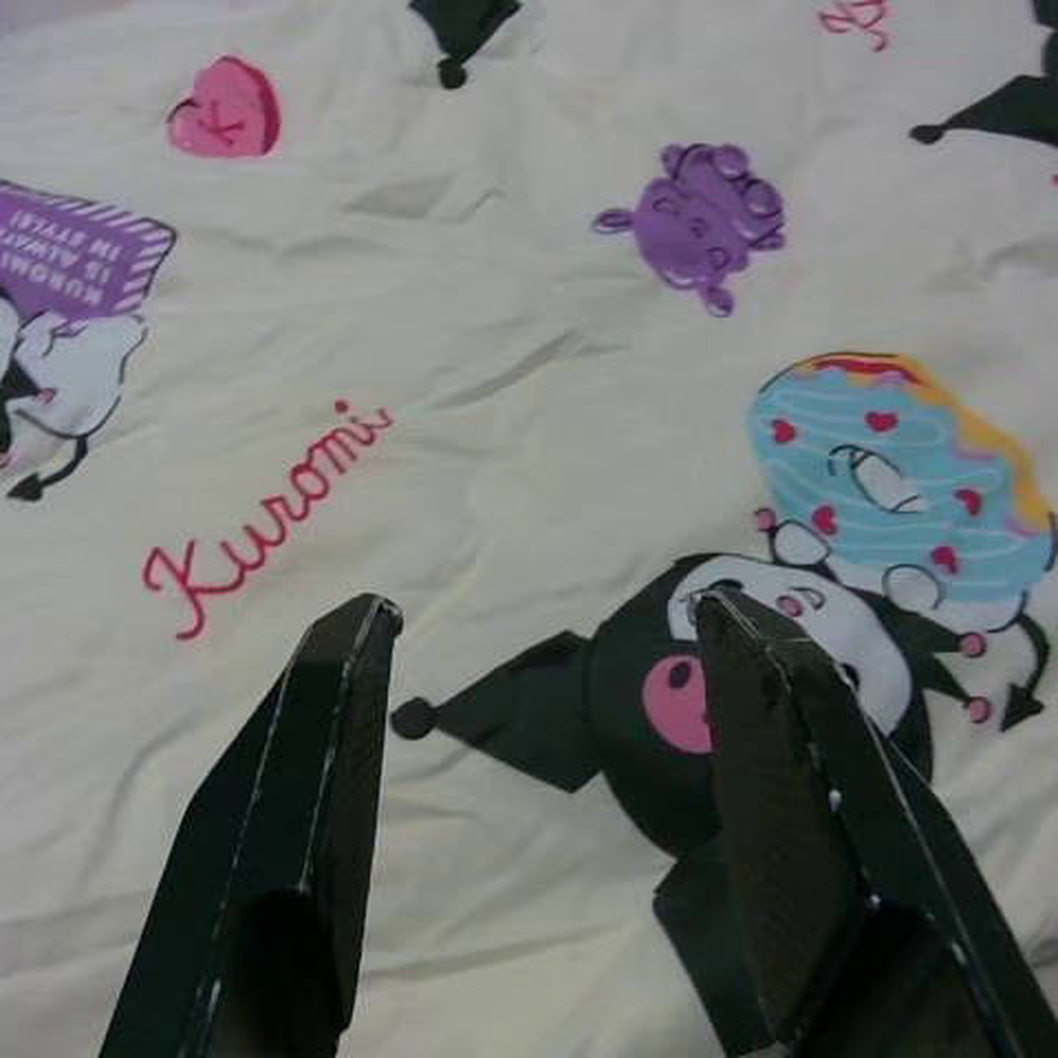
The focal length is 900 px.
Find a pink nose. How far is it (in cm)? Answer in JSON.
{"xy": [675, 688], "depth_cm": 34.1}
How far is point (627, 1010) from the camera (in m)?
0.30
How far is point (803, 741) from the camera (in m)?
0.08
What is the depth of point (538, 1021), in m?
0.30
